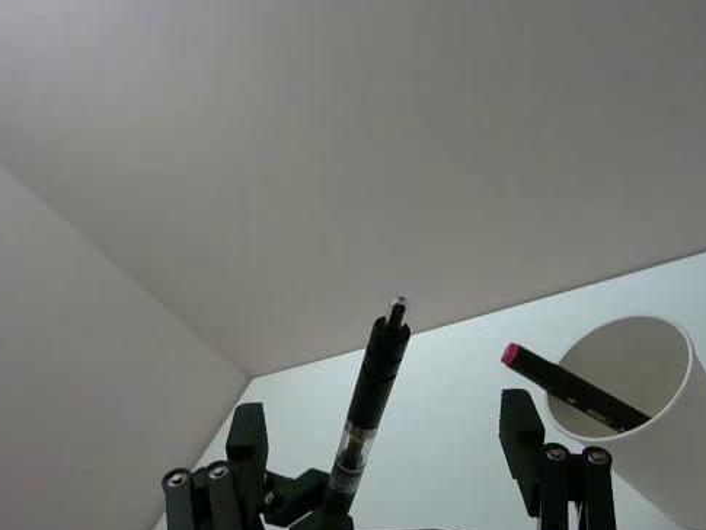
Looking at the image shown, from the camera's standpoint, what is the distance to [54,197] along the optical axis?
92.8cm

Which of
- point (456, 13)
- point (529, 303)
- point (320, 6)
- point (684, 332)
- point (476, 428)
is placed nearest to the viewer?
point (684, 332)

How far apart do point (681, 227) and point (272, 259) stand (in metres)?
0.495

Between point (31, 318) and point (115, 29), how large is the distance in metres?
0.477

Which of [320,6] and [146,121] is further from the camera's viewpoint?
[146,121]

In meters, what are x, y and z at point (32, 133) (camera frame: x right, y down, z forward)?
(-0.458, -0.189, 0.822)

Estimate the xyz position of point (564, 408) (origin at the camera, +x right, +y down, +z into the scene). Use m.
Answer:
(0.126, 0.086, 0.342)

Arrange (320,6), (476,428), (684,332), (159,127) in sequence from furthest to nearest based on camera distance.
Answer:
(159,127) → (476,428) → (320,6) → (684,332)

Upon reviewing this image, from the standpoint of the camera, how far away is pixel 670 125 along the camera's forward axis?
0.425 metres

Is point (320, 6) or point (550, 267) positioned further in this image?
point (550, 267)

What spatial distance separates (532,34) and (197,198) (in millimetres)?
487

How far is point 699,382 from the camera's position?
28.7 cm

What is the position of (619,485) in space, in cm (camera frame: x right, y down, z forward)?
(18.7, 15.5, 40.0)

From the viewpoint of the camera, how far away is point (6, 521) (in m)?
0.795

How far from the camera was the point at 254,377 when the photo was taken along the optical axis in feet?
3.430

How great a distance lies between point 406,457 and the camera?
0.594m

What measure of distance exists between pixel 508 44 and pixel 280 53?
21.7cm

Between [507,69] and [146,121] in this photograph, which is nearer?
[507,69]

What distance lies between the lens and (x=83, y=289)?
0.915m

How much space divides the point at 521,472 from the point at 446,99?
39.8cm

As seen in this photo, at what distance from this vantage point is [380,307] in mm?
756

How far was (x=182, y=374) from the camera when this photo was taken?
0.982m

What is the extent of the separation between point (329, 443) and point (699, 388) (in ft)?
1.657
